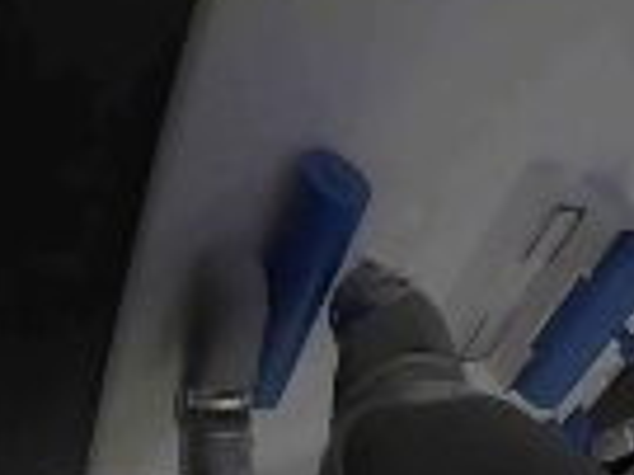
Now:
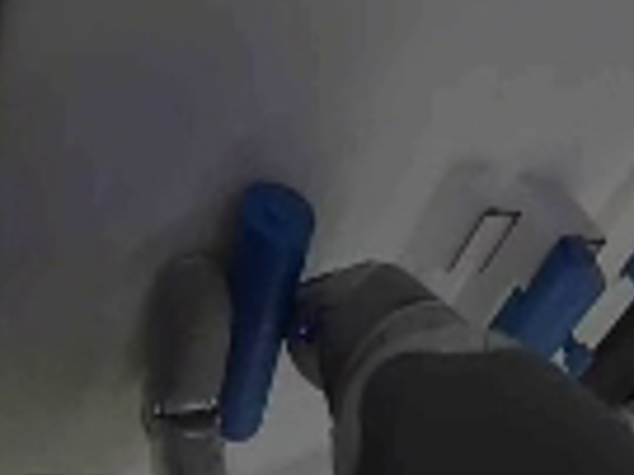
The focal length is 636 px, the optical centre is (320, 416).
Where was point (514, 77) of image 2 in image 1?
[577, 85]
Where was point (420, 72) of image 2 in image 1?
[500, 82]
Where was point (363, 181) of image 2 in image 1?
[450, 176]
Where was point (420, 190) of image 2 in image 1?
[495, 186]
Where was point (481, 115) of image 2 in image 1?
[549, 119]
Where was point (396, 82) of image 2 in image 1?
[481, 91]
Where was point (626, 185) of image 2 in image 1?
out of view
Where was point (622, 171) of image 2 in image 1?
out of view
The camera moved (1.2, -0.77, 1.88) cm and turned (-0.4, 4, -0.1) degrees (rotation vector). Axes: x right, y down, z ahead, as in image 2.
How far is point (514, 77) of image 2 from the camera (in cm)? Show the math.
In image 1: (577, 85)
Lens distortion: too large to triangulate
Depth ≈ 13.8 cm
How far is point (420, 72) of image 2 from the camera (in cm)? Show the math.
In image 1: (500, 82)
Lens distortion: too large to triangulate
Depth ≈ 11.9 cm
